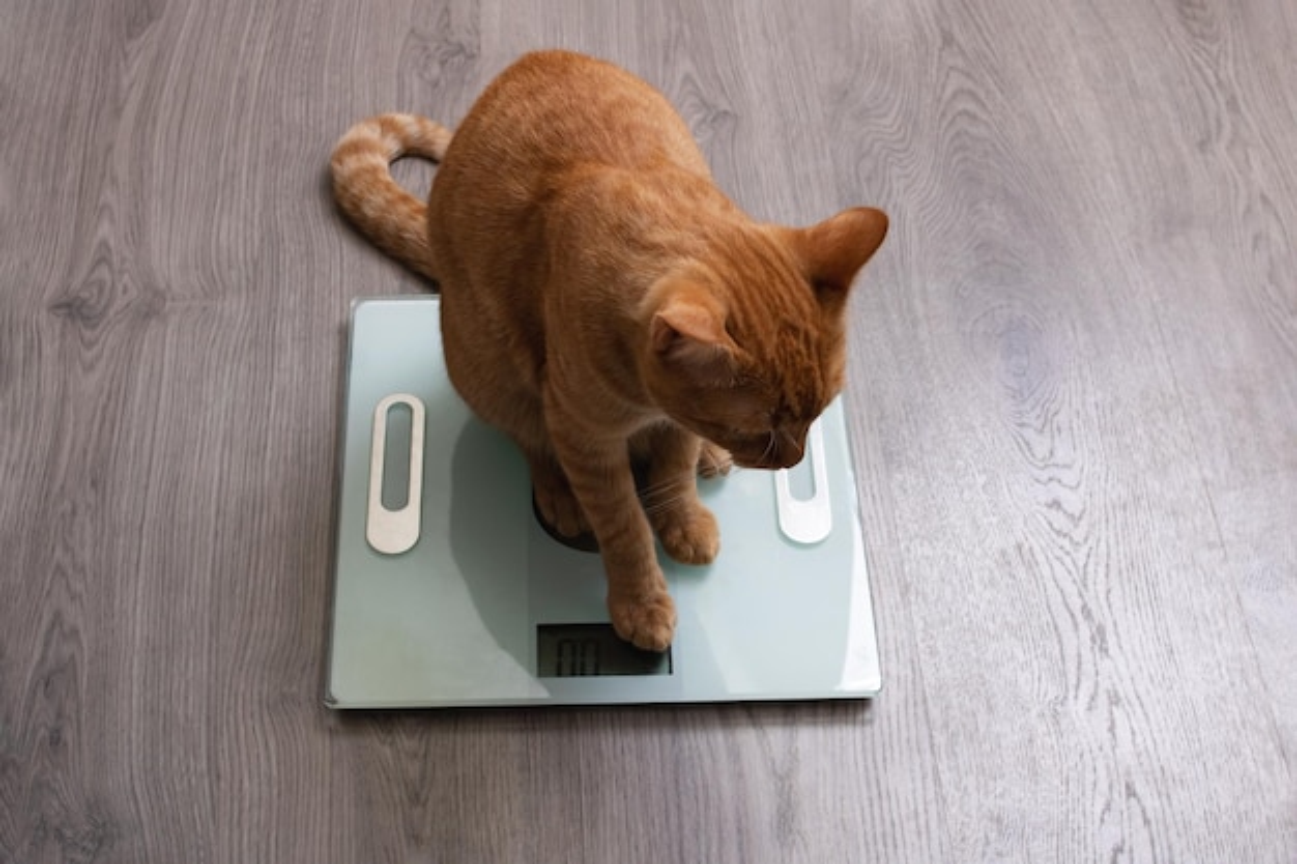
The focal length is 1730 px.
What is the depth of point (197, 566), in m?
0.992
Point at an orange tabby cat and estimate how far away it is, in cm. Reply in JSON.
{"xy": [614, 305], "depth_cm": 79.9}
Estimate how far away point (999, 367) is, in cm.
106.8
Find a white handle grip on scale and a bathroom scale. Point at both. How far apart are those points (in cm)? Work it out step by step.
White handle grip on scale: pixel (407, 516), depth ≈ 98.8 cm
Bathroom scale: pixel (545, 595), depth ≈ 96.9 cm
Gap across the image ≈ 9.1 cm
Depth gap = 98.8 - 96.9 = 1.9 cm
Straight-line distance = √(gap across the image² + depth gap²) = √(9.1² + 1.9²) = 9.3 cm
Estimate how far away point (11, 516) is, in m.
0.998
